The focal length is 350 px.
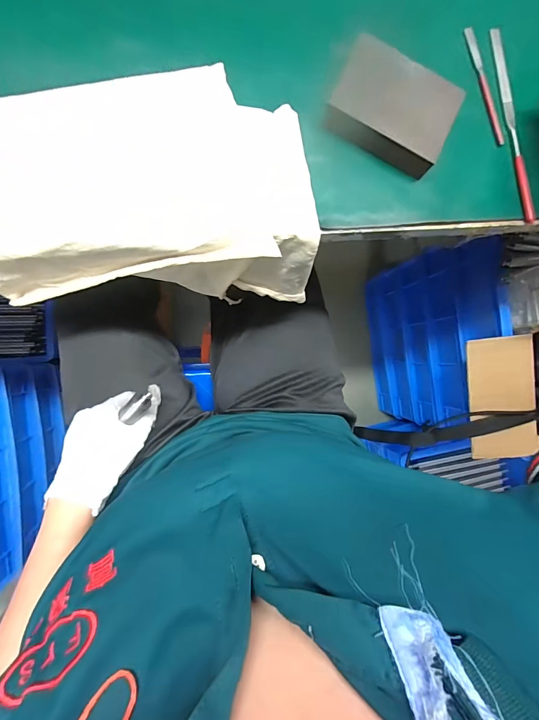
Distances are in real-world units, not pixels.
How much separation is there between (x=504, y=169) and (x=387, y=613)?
364 mm

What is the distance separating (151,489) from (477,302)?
2.055ft

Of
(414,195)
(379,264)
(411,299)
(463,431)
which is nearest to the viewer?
(414,195)

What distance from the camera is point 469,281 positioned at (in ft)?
2.100

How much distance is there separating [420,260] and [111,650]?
2.618ft

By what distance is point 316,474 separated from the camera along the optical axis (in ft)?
0.719

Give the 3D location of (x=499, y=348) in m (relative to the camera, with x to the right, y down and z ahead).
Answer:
(0.335, -0.017, 0.515)

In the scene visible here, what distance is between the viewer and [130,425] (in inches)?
14.35

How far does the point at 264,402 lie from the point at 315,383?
0.070 metres

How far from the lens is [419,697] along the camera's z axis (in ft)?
0.429

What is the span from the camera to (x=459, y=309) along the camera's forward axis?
66.8cm

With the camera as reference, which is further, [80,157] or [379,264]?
[379,264]

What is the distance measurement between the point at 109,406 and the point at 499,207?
16.39 inches

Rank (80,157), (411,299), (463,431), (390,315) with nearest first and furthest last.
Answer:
(80,157), (463,431), (411,299), (390,315)

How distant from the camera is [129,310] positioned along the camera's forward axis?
51.7 centimetres

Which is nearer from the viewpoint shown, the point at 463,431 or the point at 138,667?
the point at 138,667

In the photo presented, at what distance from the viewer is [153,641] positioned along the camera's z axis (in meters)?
0.169

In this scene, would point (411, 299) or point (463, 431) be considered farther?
point (411, 299)

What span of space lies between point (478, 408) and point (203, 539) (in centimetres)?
48.5

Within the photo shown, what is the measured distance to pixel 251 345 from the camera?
1.591ft

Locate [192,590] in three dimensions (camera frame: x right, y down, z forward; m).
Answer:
(-0.040, 0.118, 0.181)

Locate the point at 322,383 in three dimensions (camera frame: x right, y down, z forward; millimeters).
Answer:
(71, 31, 469)

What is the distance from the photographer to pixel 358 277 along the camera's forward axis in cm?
108.0
